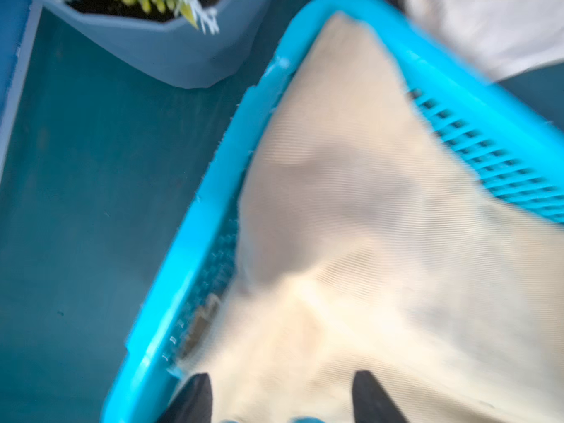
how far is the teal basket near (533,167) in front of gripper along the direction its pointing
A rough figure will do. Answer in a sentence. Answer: In the pointing direction, the distance still to close between the jaws and the teal basket near (533,167) is 10 centimeters.
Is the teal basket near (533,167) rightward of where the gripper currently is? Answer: yep
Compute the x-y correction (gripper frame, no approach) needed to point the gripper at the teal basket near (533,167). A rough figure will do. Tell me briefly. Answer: You'd move 15 centimeters right and 3 centimeters up.
